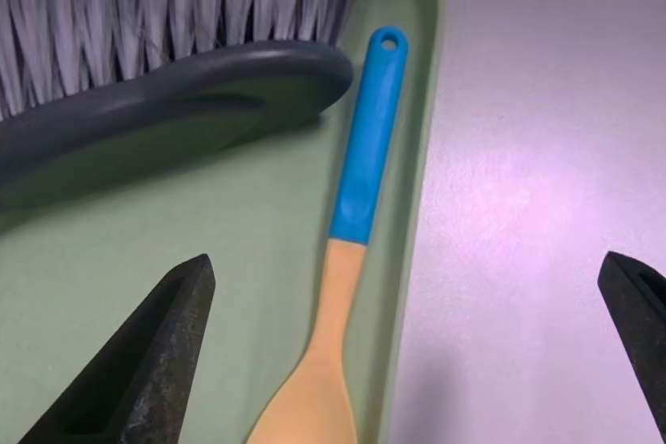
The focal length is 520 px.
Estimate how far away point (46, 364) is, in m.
0.18
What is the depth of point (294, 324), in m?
0.19
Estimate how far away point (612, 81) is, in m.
0.21
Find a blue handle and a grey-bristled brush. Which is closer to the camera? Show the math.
Blue handle: pixel (388, 42), depth ≈ 19.3 cm
Grey-bristled brush: pixel (53, 74), depth ≈ 15.3 cm
Depths: 15.3 < 19.3
Closer to the camera: grey-bristled brush
